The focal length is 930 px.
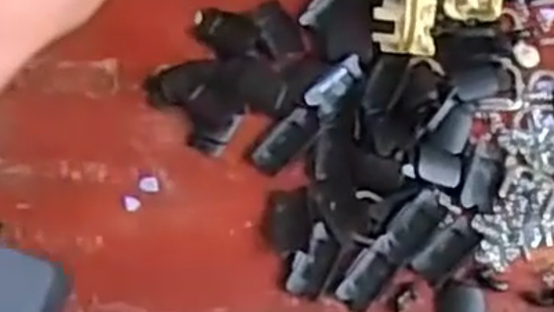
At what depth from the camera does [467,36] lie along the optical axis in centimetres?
32.8

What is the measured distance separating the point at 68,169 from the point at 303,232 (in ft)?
0.277

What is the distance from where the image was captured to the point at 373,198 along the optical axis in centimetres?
31.7

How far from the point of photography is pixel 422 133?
31.4 cm

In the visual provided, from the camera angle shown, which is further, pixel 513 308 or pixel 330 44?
pixel 330 44

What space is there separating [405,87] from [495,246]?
2.46 inches

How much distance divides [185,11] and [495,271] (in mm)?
145

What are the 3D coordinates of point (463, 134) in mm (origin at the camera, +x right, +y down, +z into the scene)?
(64, -7, 319)

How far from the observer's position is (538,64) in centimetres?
32.5

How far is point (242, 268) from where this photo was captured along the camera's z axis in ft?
1.042

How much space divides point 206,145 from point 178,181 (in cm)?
1.5

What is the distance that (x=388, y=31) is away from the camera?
0.329 metres

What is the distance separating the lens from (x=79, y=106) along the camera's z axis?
33.9 cm

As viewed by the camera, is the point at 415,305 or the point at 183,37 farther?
the point at 183,37

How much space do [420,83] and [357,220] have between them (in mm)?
54

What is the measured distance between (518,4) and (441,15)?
0.029 metres

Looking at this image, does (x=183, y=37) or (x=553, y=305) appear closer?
(x=553, y=305)

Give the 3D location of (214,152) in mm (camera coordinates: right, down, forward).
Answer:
(-21, -1, 330)

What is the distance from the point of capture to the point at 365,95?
1.054 feet

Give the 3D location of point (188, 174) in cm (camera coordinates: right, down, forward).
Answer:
(-3.0, 0.6, 32.9)

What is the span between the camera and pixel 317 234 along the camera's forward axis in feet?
1.022
